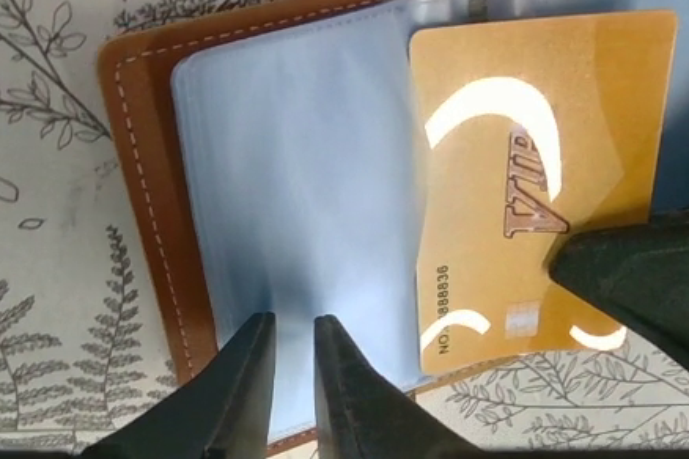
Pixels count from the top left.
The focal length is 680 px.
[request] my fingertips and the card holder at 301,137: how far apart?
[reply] approx. 1.7 inches
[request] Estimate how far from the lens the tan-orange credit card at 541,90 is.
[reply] approx. 5.6 inches
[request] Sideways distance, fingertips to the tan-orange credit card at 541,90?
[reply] right: 2.1 inches
